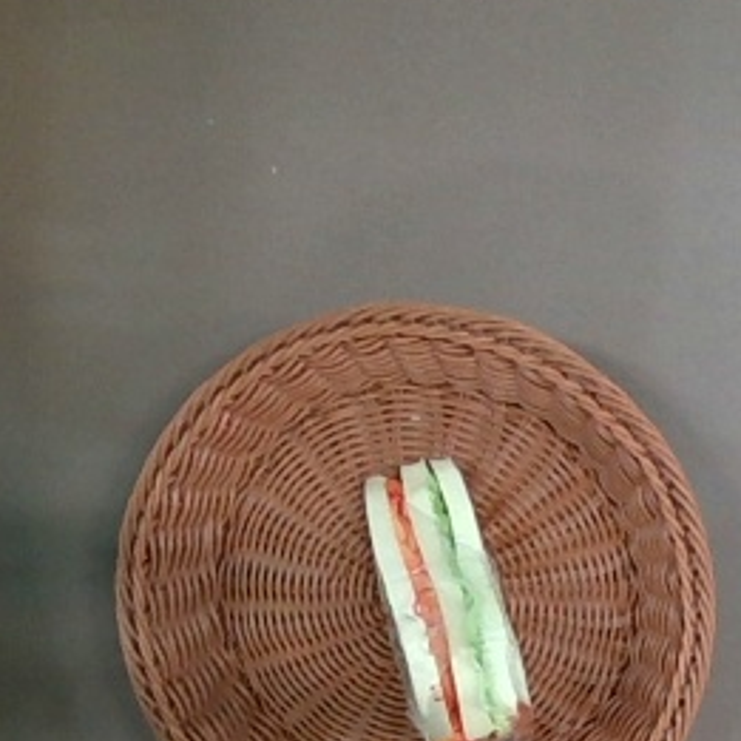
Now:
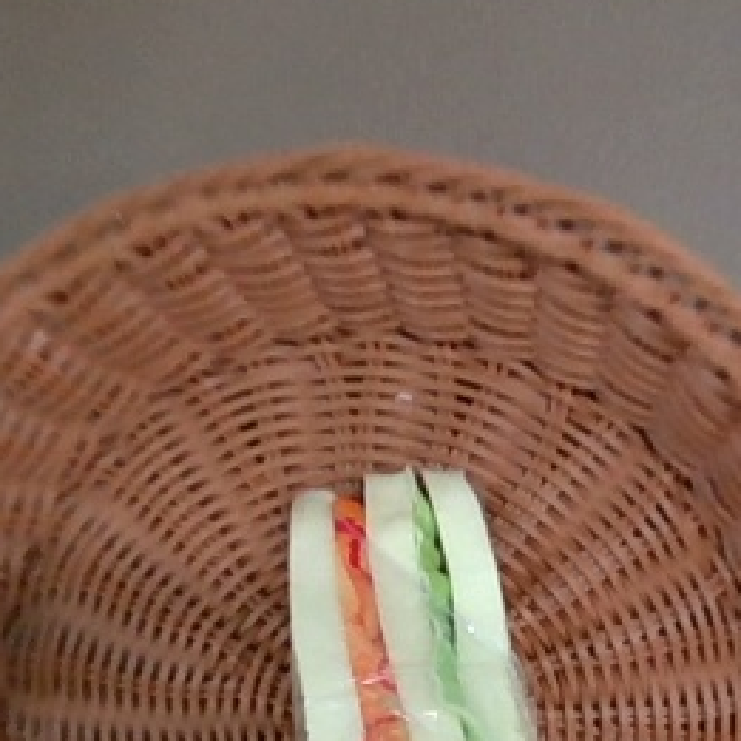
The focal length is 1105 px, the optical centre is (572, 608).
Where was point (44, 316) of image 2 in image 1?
[228, 406]
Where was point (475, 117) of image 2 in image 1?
[436, 255]
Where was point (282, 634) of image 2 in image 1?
[367, 553]
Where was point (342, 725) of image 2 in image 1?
[405, 594]
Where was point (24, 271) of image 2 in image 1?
[218, 386]
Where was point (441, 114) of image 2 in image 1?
[417, 256]
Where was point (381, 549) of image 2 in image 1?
[413, 504]
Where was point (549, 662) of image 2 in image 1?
[509, 553]
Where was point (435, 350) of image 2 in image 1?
[429, 390]
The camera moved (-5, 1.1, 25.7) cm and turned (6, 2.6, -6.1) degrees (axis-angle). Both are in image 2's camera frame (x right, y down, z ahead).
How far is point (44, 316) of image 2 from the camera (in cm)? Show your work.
In image 1: (228, 406)
Lens distortion: small
Without the rotation = (228, 406) rotated by (-6, -2.6, 6.1) degrees = (195, 484)
Parallax in y = 484 - 316 = 168 px
Pixels from centre = 484 - 608 = -124 px
Depth = (focal length · move down - pixels from centre · move ahead) / parallax = (1105 · 1.1 - (-124) · 25.7) / 168 = (1215.5 - (-3186.8)) / 168 = 4402.3 / 168 = 26.2 cm
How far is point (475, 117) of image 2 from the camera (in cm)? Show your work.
In image 1: (436, 255)
Lens distortion: small
Without the rotation = (436, 255) rotated by (-6, -2.6, 6.1) degrees = (421, 362)
Parallax in y = 362 - 117 = 245 px
Pixels from centre = 362 - 608 = -246 px
Depth = (focal length · move down - pixels from centre · move ahead) / parallax = (1105 · 1.1 - (-246) · 25.7) / 245 = (1215.5 - (-6322.2)) / 245 = 7537.7 / 245 = 30.8 cm
